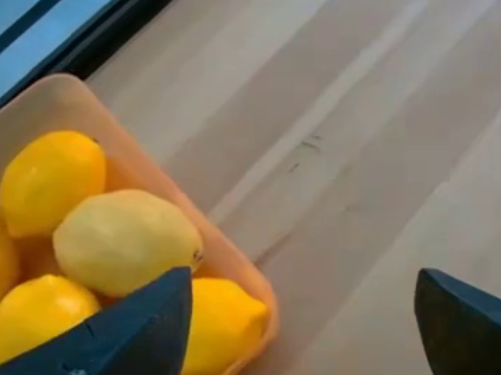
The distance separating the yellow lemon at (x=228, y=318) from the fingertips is 4.2 inches.
